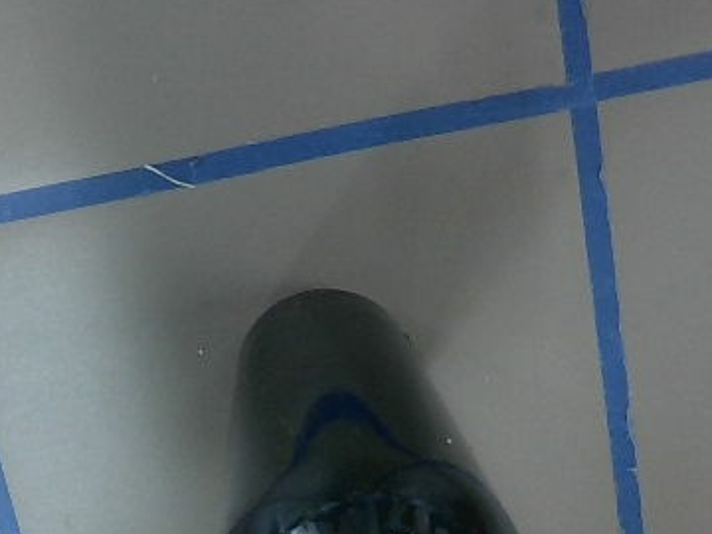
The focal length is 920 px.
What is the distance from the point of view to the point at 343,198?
332 mm

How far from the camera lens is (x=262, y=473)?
20.8cm

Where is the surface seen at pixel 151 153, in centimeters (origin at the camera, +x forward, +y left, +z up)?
(32.2, 7.2, 4.0)

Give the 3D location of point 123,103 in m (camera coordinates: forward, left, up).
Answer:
(0.318, 0.081, 0.057)

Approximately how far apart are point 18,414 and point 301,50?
16.8 cm

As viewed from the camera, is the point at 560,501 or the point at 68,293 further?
the point at 560,501

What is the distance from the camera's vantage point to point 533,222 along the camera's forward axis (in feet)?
1.12

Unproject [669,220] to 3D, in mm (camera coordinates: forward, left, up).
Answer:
(347, -116, 17)

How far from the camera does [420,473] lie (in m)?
0.19

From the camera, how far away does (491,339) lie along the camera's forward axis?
13.70 inches

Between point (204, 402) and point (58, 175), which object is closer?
point (58, 175)

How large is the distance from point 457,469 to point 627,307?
174 millimetres

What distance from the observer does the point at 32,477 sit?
1.108 feet

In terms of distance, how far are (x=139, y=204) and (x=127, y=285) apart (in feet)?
0.10

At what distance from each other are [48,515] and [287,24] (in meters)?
0.20

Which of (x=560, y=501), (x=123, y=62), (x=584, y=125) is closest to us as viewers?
(x=123, y=62)

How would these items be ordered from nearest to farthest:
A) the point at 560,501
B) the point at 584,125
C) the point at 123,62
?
1. the point at 123,62
2. the point at 584,125
3. the point at 560,501

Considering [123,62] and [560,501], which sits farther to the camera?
[560,501]

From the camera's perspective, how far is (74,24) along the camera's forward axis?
12.28 inches

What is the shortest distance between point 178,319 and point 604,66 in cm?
17.8

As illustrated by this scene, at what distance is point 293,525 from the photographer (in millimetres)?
184

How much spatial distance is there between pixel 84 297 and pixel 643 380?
21.4cm

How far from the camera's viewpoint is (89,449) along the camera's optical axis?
338 millimetres
